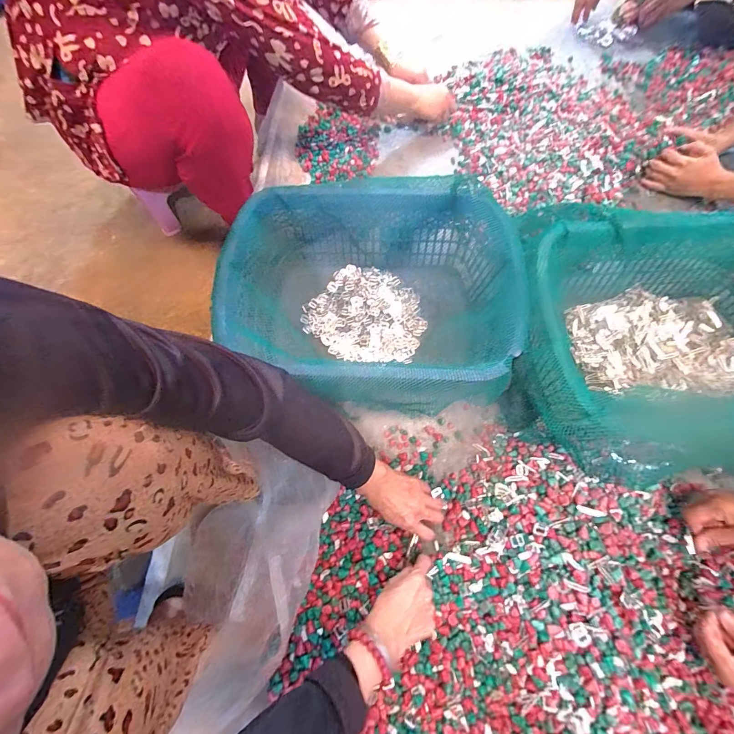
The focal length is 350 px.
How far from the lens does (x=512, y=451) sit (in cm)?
58.6

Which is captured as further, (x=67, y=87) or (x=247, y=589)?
(x=67, y=87)

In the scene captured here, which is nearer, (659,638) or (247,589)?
(247,589)

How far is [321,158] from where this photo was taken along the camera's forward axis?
2.684 feet

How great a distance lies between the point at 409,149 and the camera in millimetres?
862

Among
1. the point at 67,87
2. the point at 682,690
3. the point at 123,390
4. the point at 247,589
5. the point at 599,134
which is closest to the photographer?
the point at 123,390

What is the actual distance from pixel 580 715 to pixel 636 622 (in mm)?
136

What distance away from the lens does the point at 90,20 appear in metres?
0.549

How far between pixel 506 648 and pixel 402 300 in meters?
0.574

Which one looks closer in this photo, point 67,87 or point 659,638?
point 659,638

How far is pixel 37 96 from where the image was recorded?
2.047 feet

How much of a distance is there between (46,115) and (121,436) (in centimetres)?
80.7

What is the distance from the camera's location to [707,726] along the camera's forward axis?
0.459 metres

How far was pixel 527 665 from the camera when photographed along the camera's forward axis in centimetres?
46.7

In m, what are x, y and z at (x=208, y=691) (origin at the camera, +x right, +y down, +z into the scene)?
(-0.194, 0.399, 0.431)

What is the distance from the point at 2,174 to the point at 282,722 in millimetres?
1615

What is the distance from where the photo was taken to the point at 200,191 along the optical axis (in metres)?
0.642

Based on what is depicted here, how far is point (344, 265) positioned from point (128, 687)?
0.654 metres

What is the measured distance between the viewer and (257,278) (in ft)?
2.085

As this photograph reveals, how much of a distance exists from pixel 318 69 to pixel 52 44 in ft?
1.382

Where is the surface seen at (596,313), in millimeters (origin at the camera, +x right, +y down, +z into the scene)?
(428, -100, 654)

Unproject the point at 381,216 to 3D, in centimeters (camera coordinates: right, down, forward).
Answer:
(2.7, -27.4, 63.6)

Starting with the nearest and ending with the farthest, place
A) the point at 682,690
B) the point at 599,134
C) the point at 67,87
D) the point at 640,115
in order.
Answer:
1. the point at 682,690
2. the point at 67,87
3. the point at 599,134
4. the point at 640,115
